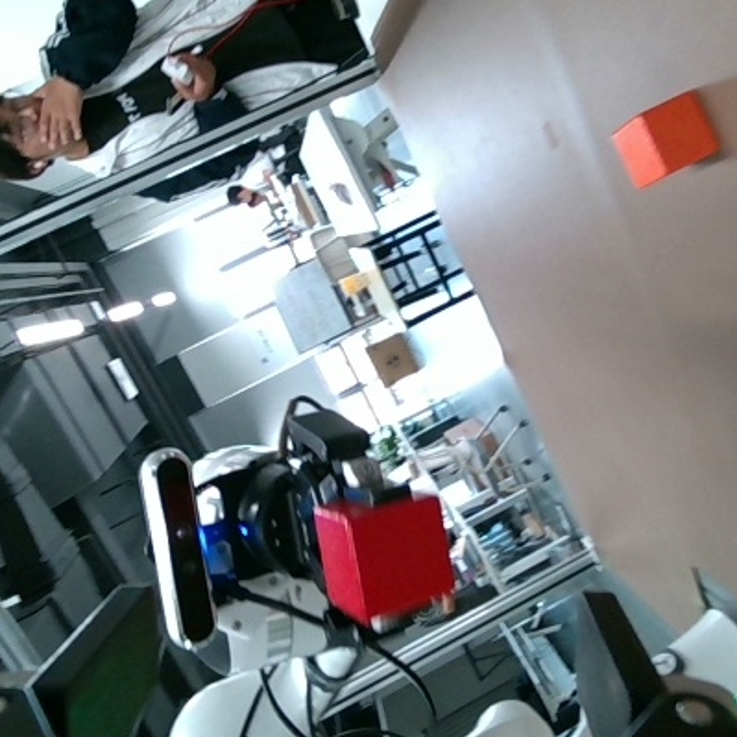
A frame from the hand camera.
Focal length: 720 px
If the robot kept only the right half of the image, would the orange block at x=669, y=135 still be visible?
a) yes b) no
a
If the orange block at x=669, y=135 and the red block at x=386, y=556 got mixed up and traded places, where would the orange block at x=669, y=135 sit relative to the red block at x=386, y=556 afterward, right or left?
a) left b) right
a
Were the photo printed and hung upside down on a wall, which of the orange block at x=669, y=135 or the red block at x=386, y=556 would be seen nearer the ceiling?
a) the orange block b) the red block
b
Trimming the picture strip by strip from its bottom, does the orange block at x=669, y=135 survive longer than the red block at x=386, y=556?
a) no b) yes
b
Would a depth camera at this viewpoint give the red block at x=386, y=556 a greater depth reading than the orange block at x=669, y=135?
a) yes b) no
b
